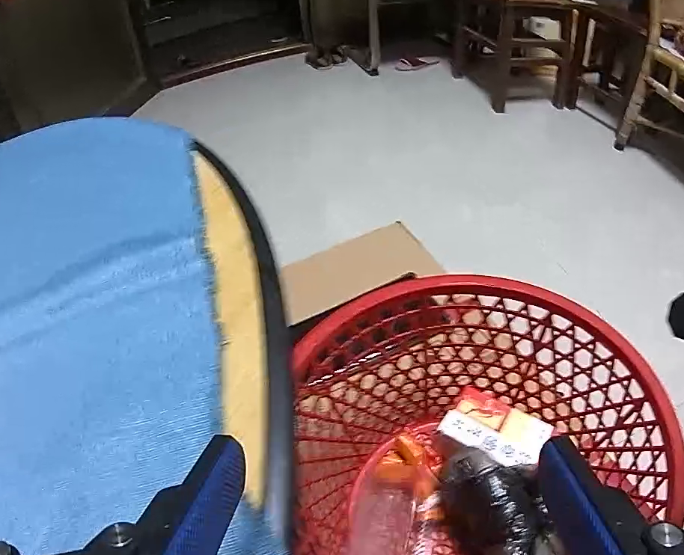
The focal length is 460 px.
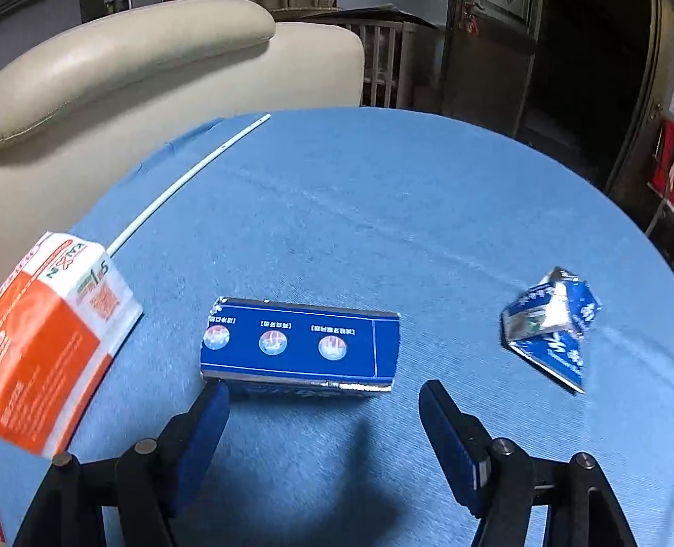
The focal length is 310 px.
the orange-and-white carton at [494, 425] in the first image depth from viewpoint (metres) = 0.307
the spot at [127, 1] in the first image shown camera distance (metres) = 1.817
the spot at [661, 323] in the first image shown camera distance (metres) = 0.907
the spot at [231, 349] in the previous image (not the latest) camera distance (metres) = 0.216
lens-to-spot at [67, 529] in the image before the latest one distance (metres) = 0.154
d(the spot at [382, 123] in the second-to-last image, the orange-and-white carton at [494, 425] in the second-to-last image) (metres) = 1.522
